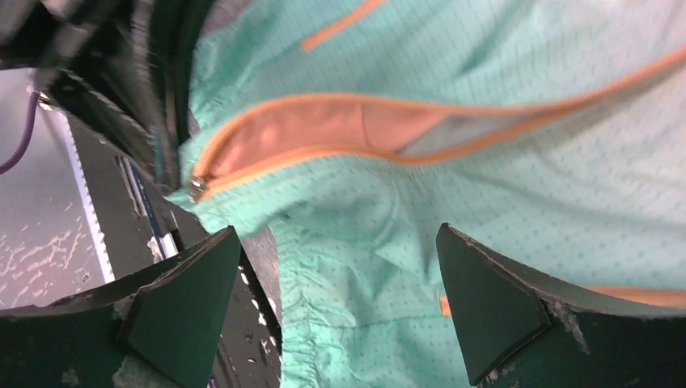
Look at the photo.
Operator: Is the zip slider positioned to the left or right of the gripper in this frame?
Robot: Left
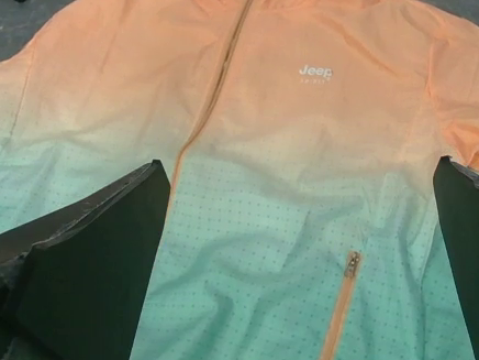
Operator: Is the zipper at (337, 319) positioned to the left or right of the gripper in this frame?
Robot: Right
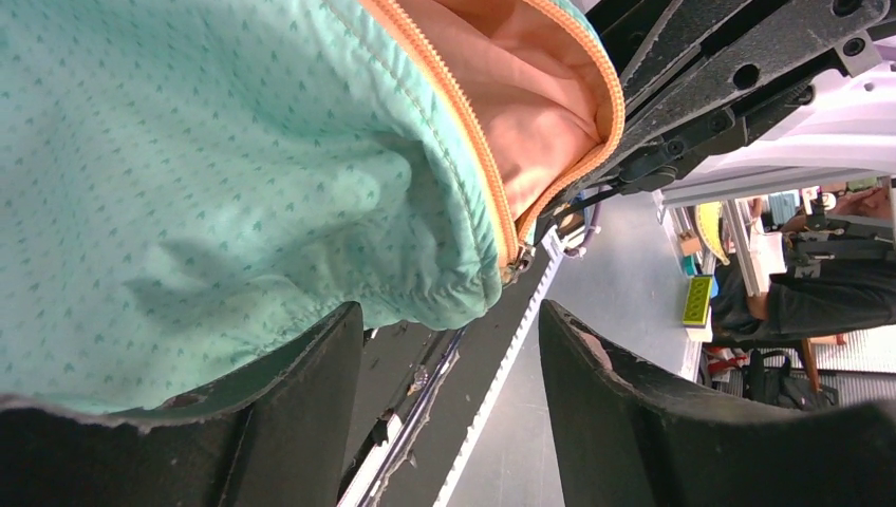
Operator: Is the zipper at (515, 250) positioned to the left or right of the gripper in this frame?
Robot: Right
